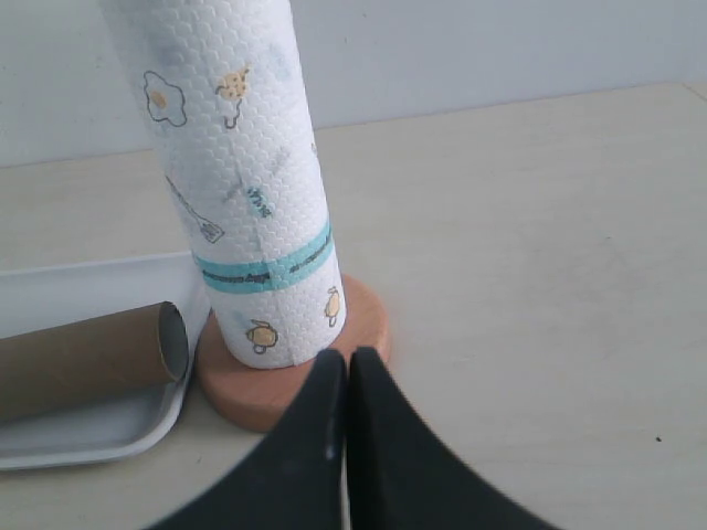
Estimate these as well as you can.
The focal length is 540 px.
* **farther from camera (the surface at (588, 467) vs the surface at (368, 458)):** The surface at (588, 467)
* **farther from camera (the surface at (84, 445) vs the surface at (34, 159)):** The surface at (34, 159)
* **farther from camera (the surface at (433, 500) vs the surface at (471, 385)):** The surface at (471, 385)
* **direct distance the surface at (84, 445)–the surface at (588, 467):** 11.2 inches
